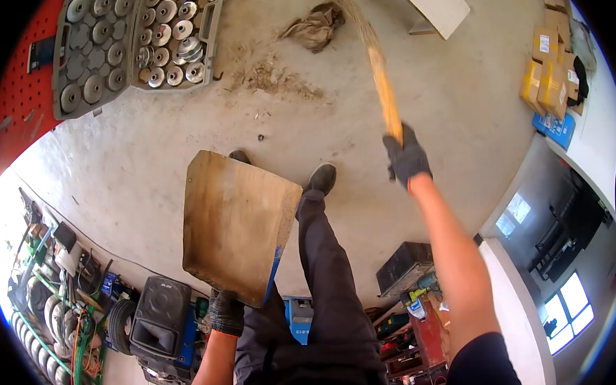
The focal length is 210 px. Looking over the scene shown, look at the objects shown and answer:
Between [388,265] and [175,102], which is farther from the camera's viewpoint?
[388,265]

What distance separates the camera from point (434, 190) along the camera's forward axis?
333 millimetres

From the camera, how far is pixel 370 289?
5.327 feet

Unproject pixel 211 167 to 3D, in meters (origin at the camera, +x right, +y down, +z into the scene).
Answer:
(-0.210, -0.054, 0.428)

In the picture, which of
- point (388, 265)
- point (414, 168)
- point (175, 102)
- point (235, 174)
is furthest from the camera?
point (388, 265)

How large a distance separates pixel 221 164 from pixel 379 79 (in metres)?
0.389

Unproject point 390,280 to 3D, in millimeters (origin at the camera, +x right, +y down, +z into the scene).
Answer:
(535, 572, 1228)

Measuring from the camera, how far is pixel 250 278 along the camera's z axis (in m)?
0.456

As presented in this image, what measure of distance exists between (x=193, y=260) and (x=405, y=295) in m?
1.293

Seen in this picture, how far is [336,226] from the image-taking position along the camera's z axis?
3.476ft

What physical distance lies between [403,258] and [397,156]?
3.364ft

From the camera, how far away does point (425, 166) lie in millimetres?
355

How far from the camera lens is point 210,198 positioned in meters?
0.444

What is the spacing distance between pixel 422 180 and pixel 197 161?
440 mm

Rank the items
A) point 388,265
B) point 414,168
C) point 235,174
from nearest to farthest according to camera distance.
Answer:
point 414,168 → point 235,174 → point 388,265

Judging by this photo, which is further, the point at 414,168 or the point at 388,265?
the point at 388,265

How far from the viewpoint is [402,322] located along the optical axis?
5.358 feet

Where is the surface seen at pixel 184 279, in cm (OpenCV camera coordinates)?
(-95.5, 67.4, 135.0)

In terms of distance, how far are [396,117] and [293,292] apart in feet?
4.789

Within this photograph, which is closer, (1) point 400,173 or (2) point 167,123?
(1) point 400,173

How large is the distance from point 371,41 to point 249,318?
0.745m

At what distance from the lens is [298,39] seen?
0.558 m

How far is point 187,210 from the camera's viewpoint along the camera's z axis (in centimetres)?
41.2
